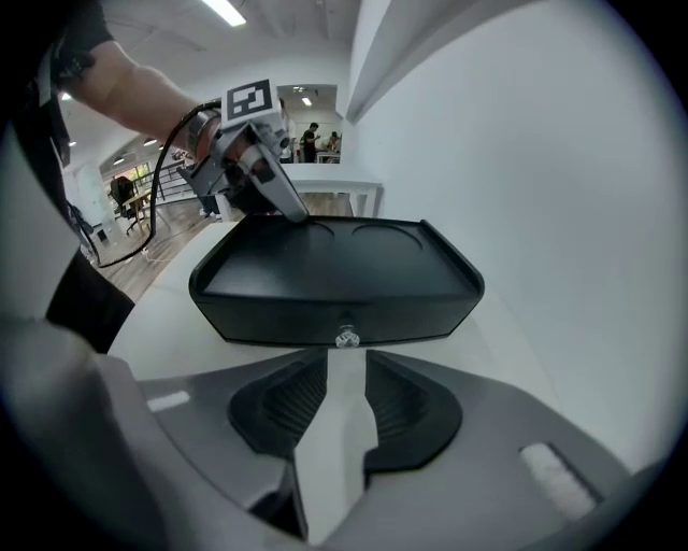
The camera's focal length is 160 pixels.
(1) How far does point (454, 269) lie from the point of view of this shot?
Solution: 140 mm
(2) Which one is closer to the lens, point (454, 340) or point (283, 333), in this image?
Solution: point (283, 333)
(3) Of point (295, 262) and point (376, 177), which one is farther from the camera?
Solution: point (376, 177)
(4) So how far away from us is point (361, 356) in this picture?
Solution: 143 mm
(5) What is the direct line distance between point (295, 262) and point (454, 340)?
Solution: 190 mm
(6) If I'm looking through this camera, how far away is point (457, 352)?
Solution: 147 mm
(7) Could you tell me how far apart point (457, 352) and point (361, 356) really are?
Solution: 108 mm
